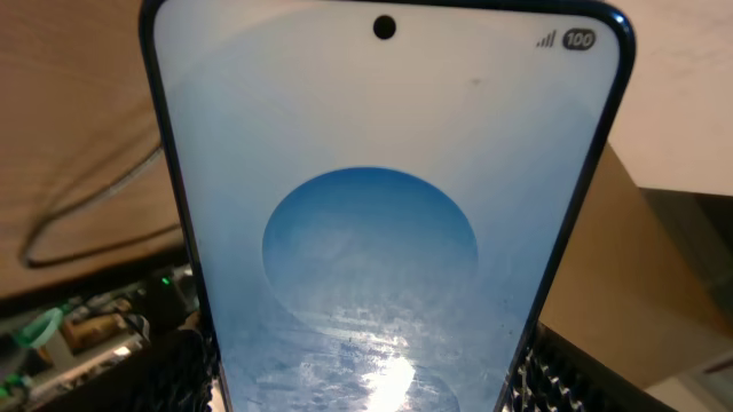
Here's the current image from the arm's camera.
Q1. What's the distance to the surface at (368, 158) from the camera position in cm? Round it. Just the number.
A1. 7

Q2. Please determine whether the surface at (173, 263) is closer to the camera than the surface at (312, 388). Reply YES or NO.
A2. NO

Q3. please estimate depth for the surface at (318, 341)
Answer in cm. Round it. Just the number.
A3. 9

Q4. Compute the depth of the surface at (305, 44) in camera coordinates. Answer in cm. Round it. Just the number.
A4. 6

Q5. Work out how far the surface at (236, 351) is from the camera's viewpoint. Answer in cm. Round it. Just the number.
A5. 9

